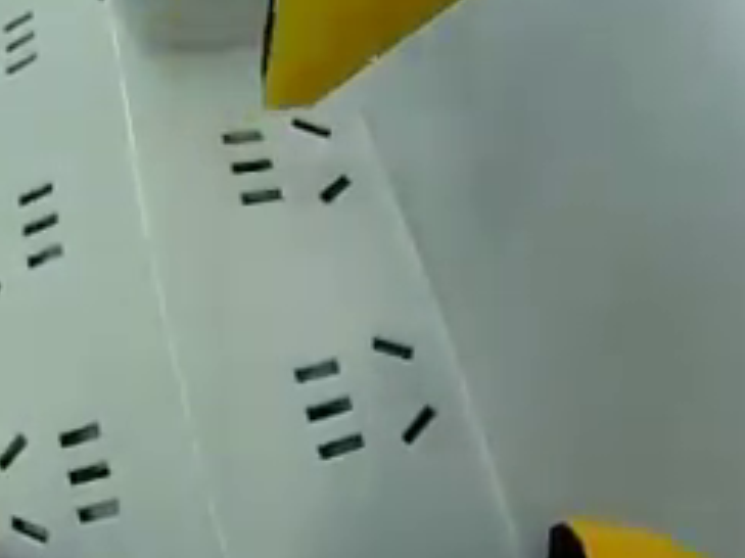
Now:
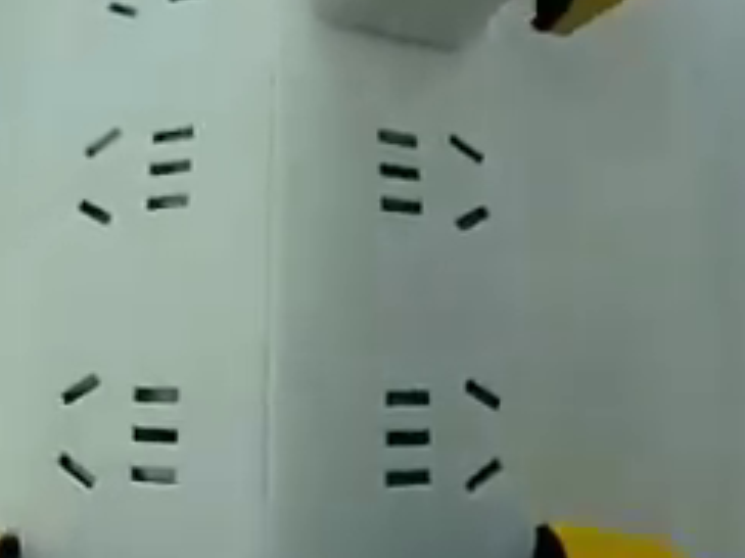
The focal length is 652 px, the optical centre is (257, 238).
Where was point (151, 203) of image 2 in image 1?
moved
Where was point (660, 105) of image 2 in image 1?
[735, 151]
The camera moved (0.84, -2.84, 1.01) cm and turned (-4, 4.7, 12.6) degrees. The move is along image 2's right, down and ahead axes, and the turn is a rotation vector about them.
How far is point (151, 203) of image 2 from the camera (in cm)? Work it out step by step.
Same point in image 1: it moved, so can't triangulate
Depth ≈ 10.8 cm
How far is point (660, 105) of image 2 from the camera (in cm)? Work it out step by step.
Same point in image 1: (735, 151)
Lens distortion: too large to triangulate
Depth ≈ 14.5 cm
